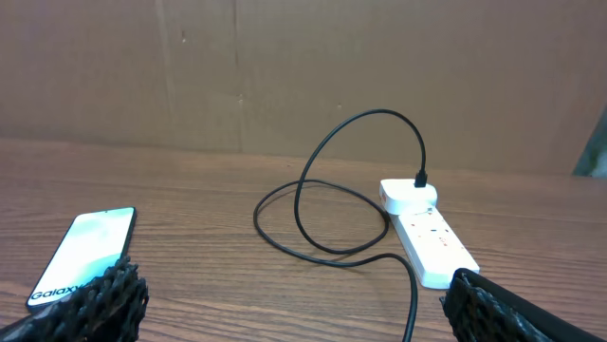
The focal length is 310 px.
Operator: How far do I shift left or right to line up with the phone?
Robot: 24.7 cm to the left
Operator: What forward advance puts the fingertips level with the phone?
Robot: 21.7 cm
